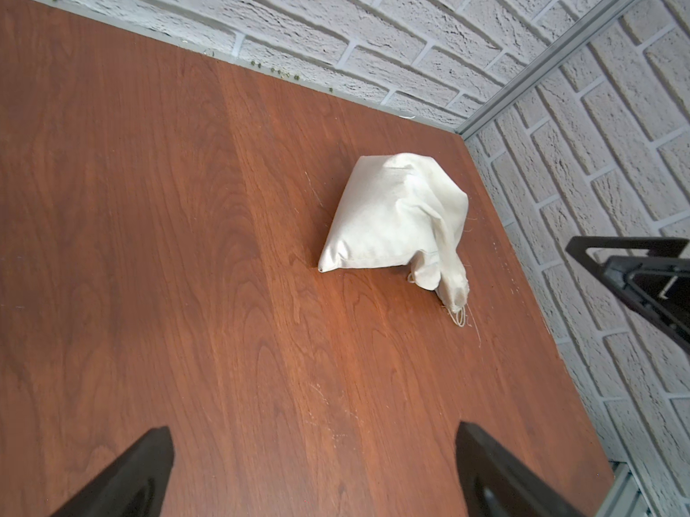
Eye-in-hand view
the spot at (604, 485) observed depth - 53.7 centimetres
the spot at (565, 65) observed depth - 65.1 centimetres
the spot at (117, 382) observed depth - 20.7 centimetres
